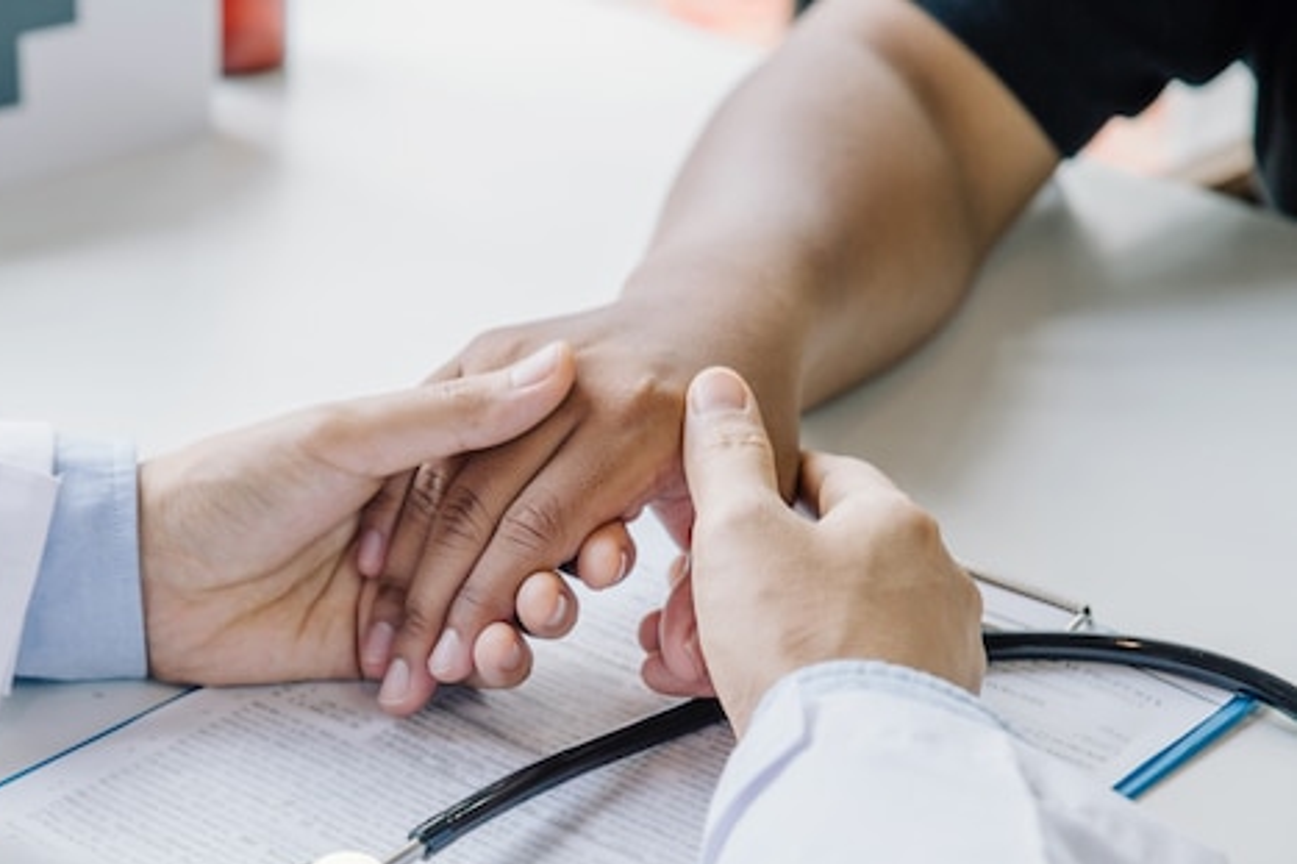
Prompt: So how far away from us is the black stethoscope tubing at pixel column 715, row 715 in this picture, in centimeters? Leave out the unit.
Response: 91.5

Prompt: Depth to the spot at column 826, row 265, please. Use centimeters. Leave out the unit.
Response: 107.2

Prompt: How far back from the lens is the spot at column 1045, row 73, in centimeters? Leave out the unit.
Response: 116.4

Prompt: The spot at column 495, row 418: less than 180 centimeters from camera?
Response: Yes

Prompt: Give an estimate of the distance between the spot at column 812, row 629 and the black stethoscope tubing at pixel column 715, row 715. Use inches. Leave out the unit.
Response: 3.6

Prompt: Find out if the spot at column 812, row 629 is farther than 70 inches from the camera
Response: No

